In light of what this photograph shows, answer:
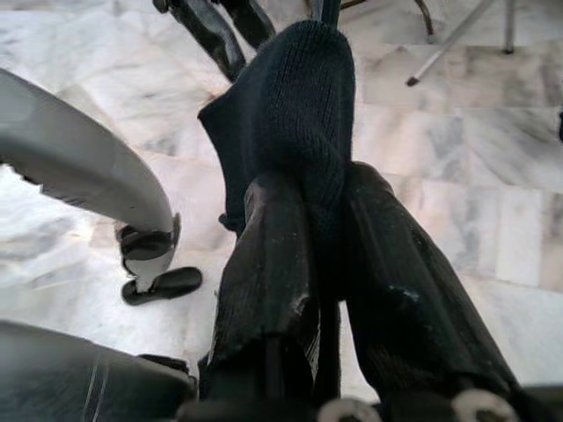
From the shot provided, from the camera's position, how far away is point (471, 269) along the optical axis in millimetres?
863

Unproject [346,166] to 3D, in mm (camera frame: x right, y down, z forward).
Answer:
(14, -9, 79)

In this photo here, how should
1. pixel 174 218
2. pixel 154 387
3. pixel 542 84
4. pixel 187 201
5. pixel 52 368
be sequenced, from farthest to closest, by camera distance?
pixel 542 84, pixel 187 201, pixel 174 218, pixel 154 387, pixel 52 368

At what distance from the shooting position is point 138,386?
32.1cm

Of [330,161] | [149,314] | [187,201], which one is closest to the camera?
[330,161]

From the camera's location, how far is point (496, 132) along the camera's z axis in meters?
1.044

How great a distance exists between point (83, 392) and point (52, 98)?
0.269 metres

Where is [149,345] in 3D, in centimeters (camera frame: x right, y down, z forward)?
(-29.3, 30.2, 77.6)

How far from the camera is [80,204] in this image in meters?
0.407

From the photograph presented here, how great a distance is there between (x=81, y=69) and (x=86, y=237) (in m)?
0.598

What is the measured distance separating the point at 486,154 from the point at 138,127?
1.014 meters

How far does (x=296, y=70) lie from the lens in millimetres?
80

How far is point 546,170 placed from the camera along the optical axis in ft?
3.239

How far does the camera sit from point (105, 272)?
33.69 inches

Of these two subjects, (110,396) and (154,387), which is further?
(154,387)

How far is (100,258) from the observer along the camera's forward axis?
87.3 centimetres

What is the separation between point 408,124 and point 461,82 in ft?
0.876

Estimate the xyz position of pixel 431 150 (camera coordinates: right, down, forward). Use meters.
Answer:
(0.433, -0.166, 1.014)

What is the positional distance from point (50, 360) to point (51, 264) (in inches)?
28.65

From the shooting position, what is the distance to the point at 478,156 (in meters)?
1.004

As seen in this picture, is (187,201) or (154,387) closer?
(154,387)

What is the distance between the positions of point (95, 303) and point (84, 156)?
58.7cm
